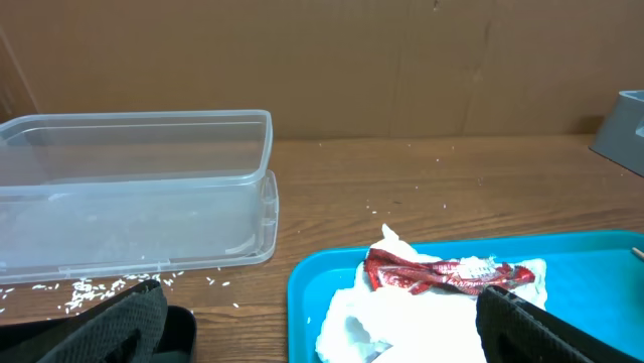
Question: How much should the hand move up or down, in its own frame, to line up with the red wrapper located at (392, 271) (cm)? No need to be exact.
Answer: It's 13 cm down.

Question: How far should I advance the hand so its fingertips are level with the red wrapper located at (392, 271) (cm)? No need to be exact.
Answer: Approx. 16 cm.

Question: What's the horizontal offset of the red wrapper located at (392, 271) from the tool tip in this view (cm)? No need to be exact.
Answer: My estimate is 6 cm right.

